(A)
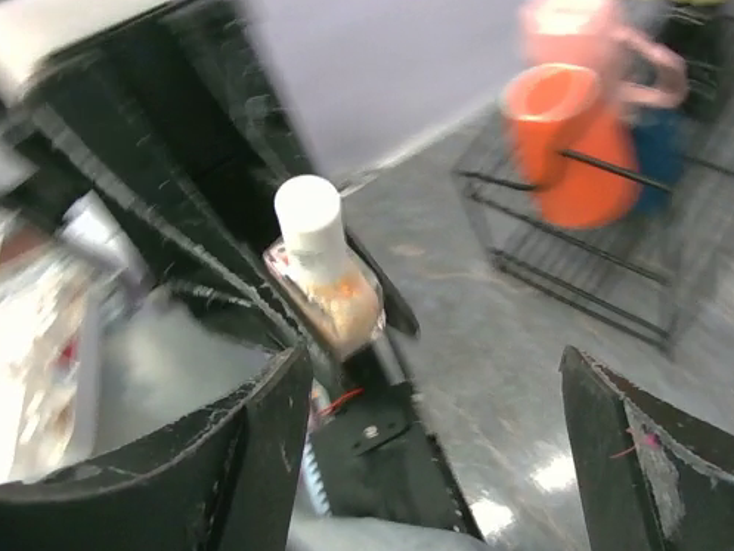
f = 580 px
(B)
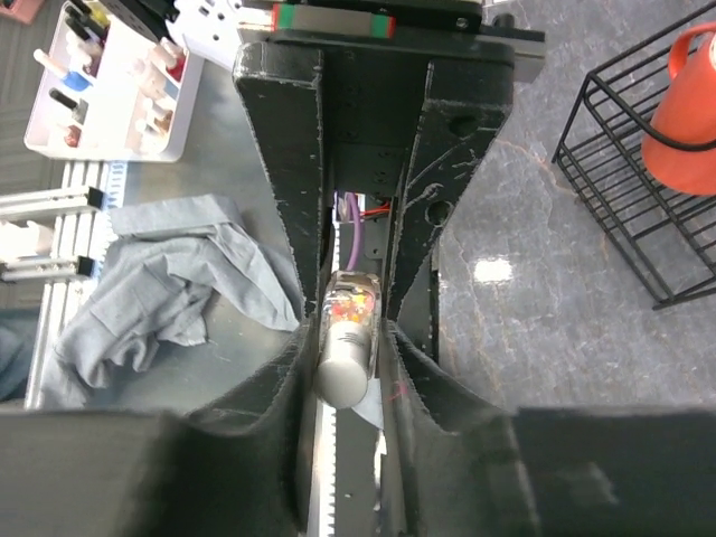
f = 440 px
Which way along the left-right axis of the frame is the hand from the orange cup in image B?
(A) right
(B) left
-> B
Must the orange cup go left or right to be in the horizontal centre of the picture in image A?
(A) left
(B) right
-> A
